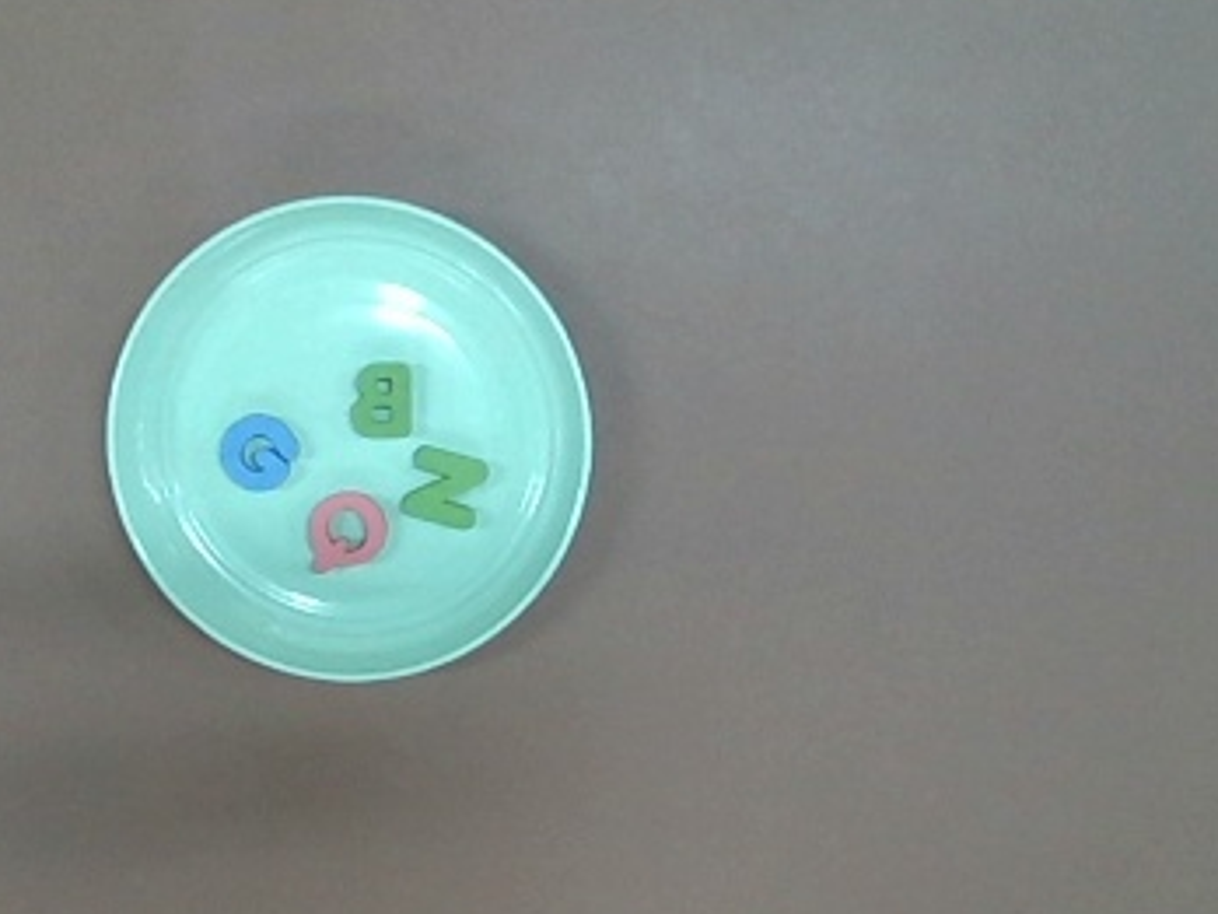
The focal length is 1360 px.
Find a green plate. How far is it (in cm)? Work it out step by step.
Location: (351, 439)
Opposite edges: (350, 197), (350, 681)
Size in the image = 681 - 197 = 484 px
Actual size: about 19.9 cm
Distance from the camera = focal length * actual size / size in the image = 1360 * 19.9 / 484 = 55.9 cm
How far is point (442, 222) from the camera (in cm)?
53.9
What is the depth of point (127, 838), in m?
0.612
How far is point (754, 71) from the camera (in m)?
0.549
